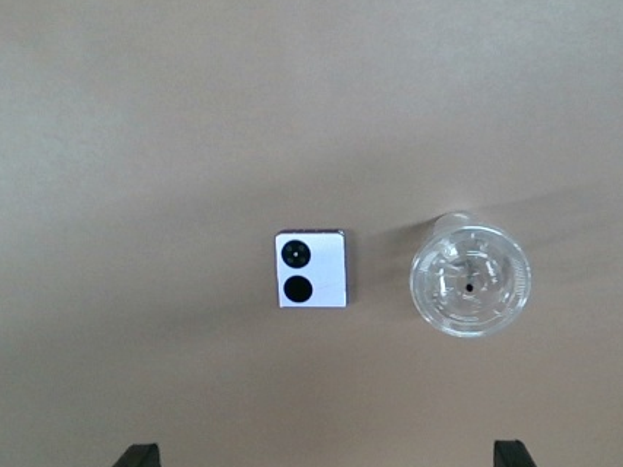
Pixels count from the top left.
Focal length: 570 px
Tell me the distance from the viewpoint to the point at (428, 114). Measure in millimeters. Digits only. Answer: 568
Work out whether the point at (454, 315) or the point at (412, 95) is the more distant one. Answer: point at (412, 95)
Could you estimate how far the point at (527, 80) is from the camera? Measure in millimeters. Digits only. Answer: 543
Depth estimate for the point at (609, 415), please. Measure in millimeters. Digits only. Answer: 610
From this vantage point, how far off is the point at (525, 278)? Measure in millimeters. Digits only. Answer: 453
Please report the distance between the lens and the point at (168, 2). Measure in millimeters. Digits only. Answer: 587
